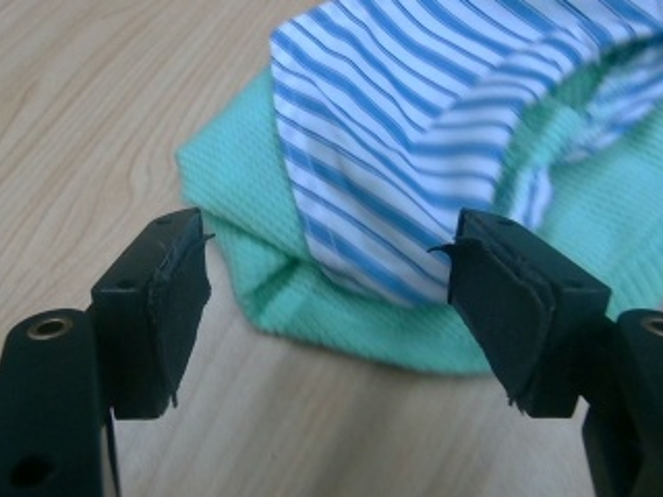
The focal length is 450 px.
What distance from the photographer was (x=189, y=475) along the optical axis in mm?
121

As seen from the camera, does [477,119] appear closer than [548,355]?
No

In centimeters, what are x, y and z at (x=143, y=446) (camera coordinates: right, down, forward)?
(-5.4, 5.7, 12.5)

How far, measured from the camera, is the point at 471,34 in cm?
14.9

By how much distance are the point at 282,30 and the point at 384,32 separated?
3.3cm

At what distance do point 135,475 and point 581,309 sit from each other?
0.391 feet

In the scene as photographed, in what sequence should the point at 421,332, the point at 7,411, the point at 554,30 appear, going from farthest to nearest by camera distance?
the point at 554,30 → the point at 421,332 → the point at 7,411

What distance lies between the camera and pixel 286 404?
0.128 metres

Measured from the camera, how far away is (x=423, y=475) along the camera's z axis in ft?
0.391

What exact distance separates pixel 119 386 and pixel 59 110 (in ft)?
0.504

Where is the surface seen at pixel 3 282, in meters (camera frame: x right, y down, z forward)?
(-0.115, 0.012, 0.148)

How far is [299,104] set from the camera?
13.0cm

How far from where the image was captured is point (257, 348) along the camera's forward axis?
13.4 centimetres

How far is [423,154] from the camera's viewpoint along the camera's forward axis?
12.5cm

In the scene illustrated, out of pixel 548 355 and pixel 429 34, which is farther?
pixel 429 34

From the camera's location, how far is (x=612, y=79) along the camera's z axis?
0.140 m

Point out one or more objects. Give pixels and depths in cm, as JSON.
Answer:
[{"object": "striped cloth", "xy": [440, 133], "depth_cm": 12.7}]

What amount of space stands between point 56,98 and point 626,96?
20.8 centimetres
